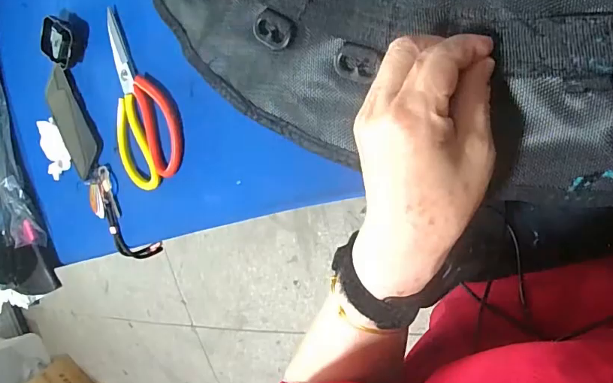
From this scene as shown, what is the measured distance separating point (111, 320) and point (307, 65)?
7.884ft

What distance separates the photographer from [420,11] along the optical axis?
284 mm

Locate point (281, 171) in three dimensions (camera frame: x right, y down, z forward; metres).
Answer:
(-0.022, -0.017, 0.395)

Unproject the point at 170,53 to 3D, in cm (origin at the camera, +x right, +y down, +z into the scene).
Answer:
(-14.6, -13.9, 44.9)

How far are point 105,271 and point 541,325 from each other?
224.7 cm

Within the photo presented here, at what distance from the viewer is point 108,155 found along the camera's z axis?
0.539 m

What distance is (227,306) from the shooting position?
163.0 centimetres

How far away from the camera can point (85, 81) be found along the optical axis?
0.544 m

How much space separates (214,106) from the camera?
0.417 metres

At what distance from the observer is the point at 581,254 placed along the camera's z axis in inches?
13.00

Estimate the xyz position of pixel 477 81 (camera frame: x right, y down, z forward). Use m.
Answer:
(0.096, -0.064, 0.248)

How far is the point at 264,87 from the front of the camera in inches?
14.74

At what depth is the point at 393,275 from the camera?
0.873 ft

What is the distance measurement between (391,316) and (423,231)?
7.7 cm

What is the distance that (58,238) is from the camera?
69.8 centimetres
